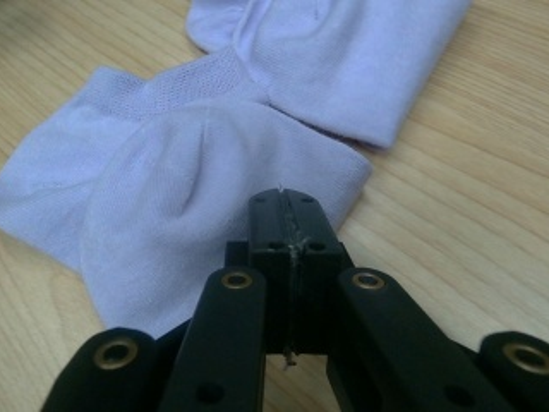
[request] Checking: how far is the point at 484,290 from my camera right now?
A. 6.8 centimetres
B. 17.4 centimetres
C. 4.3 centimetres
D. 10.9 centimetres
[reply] D
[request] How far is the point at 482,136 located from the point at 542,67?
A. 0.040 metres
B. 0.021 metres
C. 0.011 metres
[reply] A
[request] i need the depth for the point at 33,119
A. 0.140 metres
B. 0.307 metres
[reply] A
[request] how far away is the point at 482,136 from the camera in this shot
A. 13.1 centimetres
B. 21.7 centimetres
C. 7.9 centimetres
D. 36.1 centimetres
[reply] A
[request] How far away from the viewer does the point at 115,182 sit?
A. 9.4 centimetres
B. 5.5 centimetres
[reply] A
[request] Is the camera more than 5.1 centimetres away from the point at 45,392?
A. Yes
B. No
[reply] A
